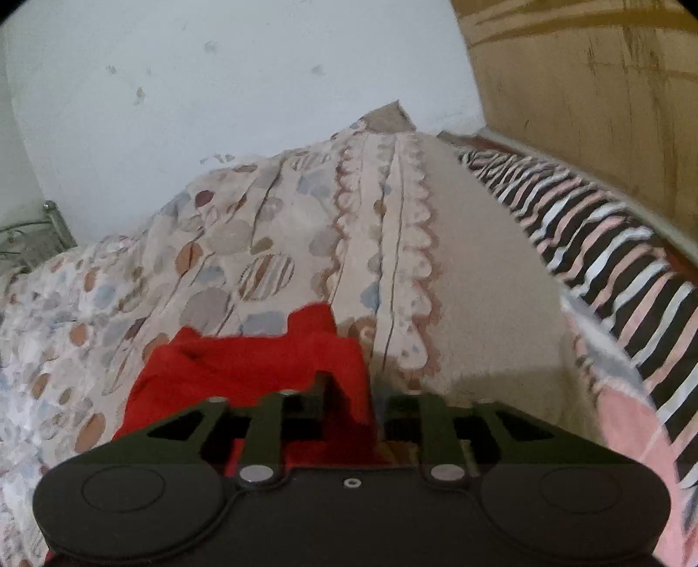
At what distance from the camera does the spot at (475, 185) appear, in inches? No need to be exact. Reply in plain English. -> Looking through the camera, the spot at (475, 185) is about 16 in away.
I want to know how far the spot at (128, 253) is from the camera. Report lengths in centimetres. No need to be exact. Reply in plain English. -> The spot at (128, 253) sits 53 cm from the camera.
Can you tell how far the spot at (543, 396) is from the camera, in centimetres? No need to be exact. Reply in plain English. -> The z-distance from the camera to the spot at (543, 396) is 18 cm.
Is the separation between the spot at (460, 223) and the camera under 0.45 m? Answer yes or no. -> Yes.
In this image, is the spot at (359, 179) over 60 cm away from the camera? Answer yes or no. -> No.
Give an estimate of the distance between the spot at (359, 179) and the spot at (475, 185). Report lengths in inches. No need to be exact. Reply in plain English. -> The straight-line distance between the spot at (359, 179) and the spot at (475, 185) is 7 in.
